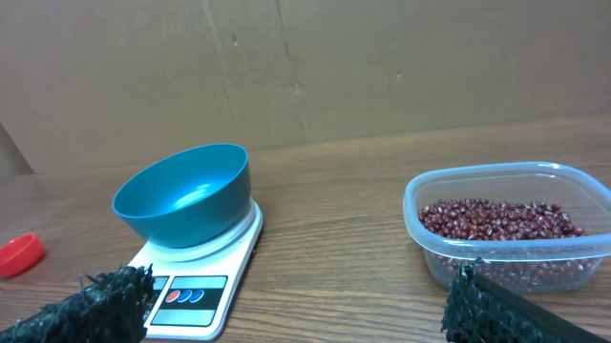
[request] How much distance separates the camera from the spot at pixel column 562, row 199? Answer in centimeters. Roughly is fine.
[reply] 29 centimeters
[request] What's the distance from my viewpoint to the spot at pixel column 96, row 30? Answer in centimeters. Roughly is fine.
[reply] 61 centimeters
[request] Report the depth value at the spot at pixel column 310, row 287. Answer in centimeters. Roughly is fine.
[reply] 32 centimeters
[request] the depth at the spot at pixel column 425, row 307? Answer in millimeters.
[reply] 272 millimeters
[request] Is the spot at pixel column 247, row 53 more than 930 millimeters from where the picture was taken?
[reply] No
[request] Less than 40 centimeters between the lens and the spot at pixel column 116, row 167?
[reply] No
